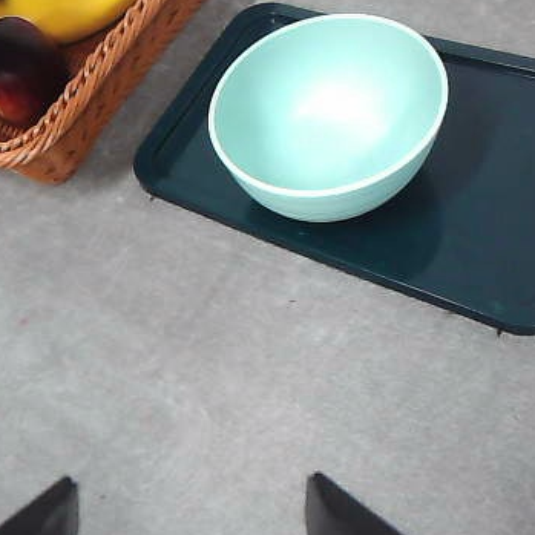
To set a sponge in the opposite half of the image from the banana, should the robot put it in the left or right half? right
Does moving the banana to the image centre require decreasing its x-coordinate? no
If the camera pans steadily, which direction, left or right, makes the black tray located at [498, 233] drop out of view soonest? left
